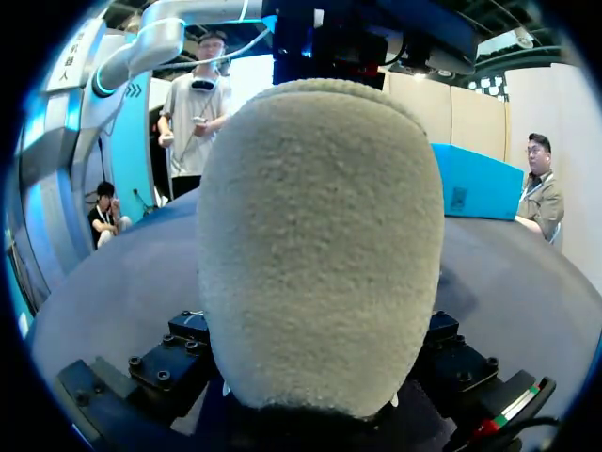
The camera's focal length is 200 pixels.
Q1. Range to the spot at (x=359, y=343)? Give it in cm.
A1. Looks like 4 cm.

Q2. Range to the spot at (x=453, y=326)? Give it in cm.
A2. Looks like 6 cm.

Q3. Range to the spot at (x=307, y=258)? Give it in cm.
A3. Looks like 4 cm.

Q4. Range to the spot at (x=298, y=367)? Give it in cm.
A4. Looks like 4 cm.

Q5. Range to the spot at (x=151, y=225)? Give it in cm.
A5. Looks like 28 cm.

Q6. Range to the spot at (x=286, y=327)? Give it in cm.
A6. Looks like 4 cm.

